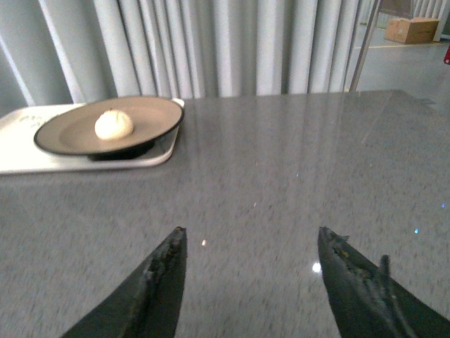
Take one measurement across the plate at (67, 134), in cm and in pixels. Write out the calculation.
True span ~ 22.2 cm
Edges: (35, 143), (182, 111)
Apparent span = sqrt((182 - 35)**2 + (143 - 111)**2) = 150 px
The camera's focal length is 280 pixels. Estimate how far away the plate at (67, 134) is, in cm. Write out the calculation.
Depth = focal length * true span / apparent span = 280 * 22.2 / 150 = 41.4 cm
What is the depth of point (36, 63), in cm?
63.7
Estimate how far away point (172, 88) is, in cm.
66.0
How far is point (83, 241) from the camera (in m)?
0.302
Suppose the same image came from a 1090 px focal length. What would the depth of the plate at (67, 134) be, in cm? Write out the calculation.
Depth = focal length * true span / apparent span = 1090 * 22.2 / 150 = 161.3 cm
